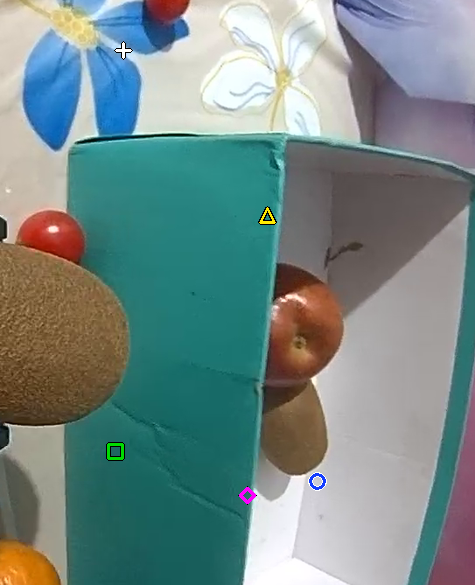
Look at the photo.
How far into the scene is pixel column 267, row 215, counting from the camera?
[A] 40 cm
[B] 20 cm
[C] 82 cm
[B] 20 cm
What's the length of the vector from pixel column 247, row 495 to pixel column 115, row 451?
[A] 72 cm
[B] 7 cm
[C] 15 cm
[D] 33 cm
[B] 7 cm
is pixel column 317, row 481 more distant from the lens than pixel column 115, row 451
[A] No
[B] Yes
[B] Yes
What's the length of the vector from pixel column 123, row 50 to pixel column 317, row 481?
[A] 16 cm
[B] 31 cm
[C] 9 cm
[B] 31 cm
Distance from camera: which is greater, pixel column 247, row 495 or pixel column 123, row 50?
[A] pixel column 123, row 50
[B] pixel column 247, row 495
[A] pixel column 123, row 50
